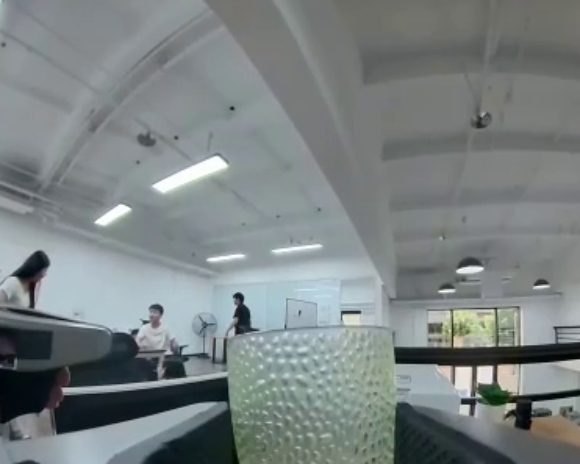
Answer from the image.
Is the camera closer to pixel (249, 200) than to pixel (189, 135)? Answer yes or no.

No

Is the camera closer to pixel (263, 122) than to pixel (446, 99)? Answer yes or no.

No

Is the camera closer to pixel (469, 203) than to pixel (221, 117)? Answer yes or no.

No

From the camera, how far is pixel (466, 130)? (Unit: m) Leave out the unit.

3.70

Next, the distance between pixel (221, 117) and pixel (189, 135). (Unit: m) Leave out the unit.

0.80

how far away is pixel (263, 122) from pixel (446, 99)
(Unit: m) Leave out the unit.

3.07

Give me the direct distance from pixel (466, 130) to pixel (249, 200). (Unit: m) Leave out the unit.

5.38

